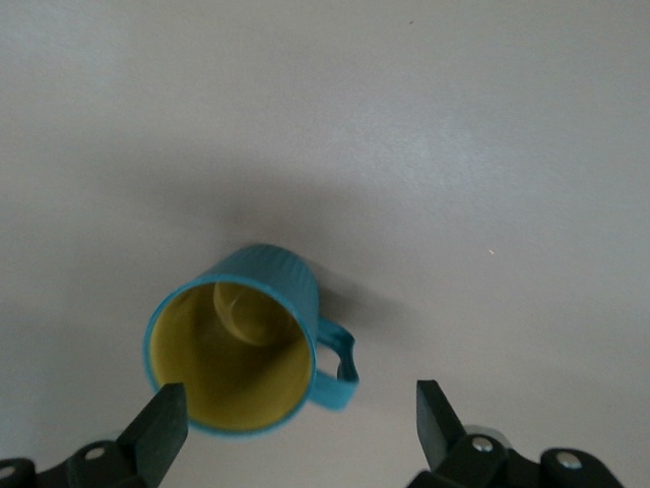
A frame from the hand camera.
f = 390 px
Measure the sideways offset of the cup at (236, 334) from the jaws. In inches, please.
2.1 in left
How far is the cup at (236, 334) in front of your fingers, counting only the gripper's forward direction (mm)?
115 mm
